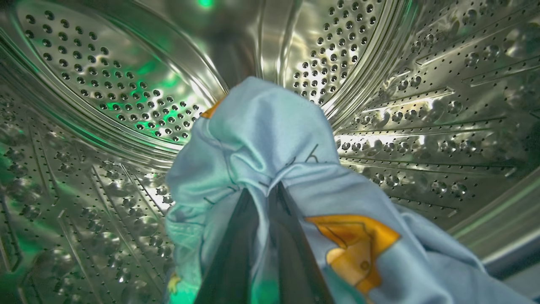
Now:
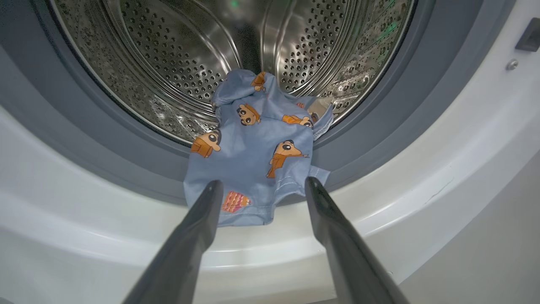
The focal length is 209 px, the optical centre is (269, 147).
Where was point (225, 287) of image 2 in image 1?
out of view
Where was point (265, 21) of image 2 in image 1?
[261, 18]
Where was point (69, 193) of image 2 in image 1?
out of view
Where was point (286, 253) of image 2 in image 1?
out of view
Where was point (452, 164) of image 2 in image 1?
out of view
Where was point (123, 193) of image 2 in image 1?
out of view
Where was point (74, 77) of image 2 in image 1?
out of view
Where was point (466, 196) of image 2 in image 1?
out of view
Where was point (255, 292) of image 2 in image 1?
out of view
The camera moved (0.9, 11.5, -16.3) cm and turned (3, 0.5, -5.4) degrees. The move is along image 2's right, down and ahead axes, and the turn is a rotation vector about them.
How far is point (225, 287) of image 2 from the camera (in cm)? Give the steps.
Same point in image 1: out of view, so can't triangulate
Depth by eye ≈ 27.0 cm
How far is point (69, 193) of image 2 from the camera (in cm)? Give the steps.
Same point in image 1: out of view, so can't triangulate
Depth by eye ≈ 16.7 cm
